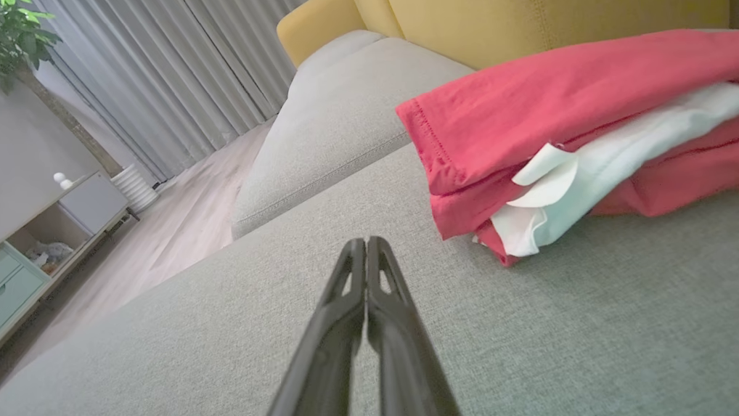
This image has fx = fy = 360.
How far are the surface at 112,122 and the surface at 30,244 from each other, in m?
Best guess: 1.68 meters.
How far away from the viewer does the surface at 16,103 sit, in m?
I'd say 2.65 meters.
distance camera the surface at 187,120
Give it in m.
Depth: 3.54 meters.
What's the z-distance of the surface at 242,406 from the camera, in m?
About 0.21 meters.
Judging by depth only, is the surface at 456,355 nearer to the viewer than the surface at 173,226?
yes
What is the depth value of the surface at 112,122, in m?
The camera is 3.47 meters from the surface at 112,122.
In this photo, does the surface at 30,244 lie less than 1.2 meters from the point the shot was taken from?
no
